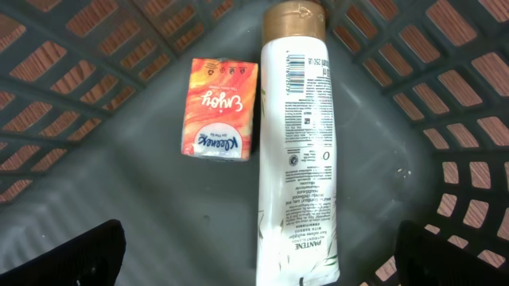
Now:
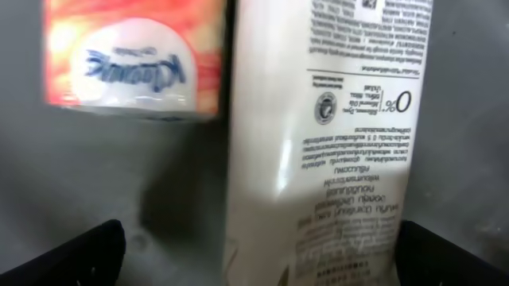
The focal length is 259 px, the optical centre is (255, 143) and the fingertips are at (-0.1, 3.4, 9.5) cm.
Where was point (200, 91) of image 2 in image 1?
[242, 150]
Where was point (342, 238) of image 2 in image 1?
[306, 212]
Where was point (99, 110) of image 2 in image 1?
[202, 157]
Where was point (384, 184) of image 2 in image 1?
[322, 189]
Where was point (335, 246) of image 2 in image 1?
[303, 215]
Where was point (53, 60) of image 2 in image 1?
[186, 137]
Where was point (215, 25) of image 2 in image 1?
[249, 125]
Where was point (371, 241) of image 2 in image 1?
[319, 214]
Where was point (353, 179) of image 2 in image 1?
[308, 187]
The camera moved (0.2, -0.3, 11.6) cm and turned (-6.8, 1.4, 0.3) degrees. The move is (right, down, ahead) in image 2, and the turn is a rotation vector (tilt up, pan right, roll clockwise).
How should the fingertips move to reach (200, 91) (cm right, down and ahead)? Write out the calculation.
Match in image 1: (242, 150)
Lens distortion: small
Corrected for the turn = (242, 150) rotated by (6.8, -1.4, -0.3) degrees = (236, 119)
Shift in x = 236 − 200 = 36 px
Pixels from centre = 236 − 255 = -19 px
Depth = (focal length × move right − pixels from centre × move ahead) / shift = (259 × 0.2 − (-19) × 11.6) / 36 = (51.8 − (-220.4)) / 36 = 272.2 / 36 = 7.6 cm
Right of the camera = (x − centre x) × depth / focal length = (200 − 255) × 7.6 / 259 = -1.6 cm
Down from the camera = (y − centre y) × depth / focal length = (91 − 143) × 7.6 / 259 = -1.5 cm
From the fingertips = (right, down, depth) − fingertips = (-1.6, -1.5, 7.6) − (-0.1, 3.4, 9.5) = (-1.5, -4.9, -1.9) cm
Between the fingers? no
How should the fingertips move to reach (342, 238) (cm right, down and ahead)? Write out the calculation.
Match in image 1: (306, 212)
Lens distortion: small
Corrected for the turn = (306, 212) rotated by (6.8, -1.4, -0.3) degrees = (299, 179)
Shift in y = 179 − 238 = -59 px
Pixels from centre = 179 − 143 = 36 px
Depth = (focal length × move down − pixels from centre × move ahead) / shift = (259 × (-0.3) − 36 × 11.6) / (-59) = (-77.7 − 417.6) / (-59) = -495.3 / (-59) = 8.4 cm
Right of the camera = (x − centre x) × depth / focal length = (342 − 255) × 8.4 / 259 = 2.8 cm
Down from the camera = (y − centre y) × depth / focal length = (238 − 143) × 8.4 / 259 = 3.1 cm
From the fingertips = (right, down, depth) − fingertips = (2.8, 3.1, 8.4) − (-0.1, 3.4, 9.5) = (2.9, -0.3, -1.1) cm
Between the fingers? maybe
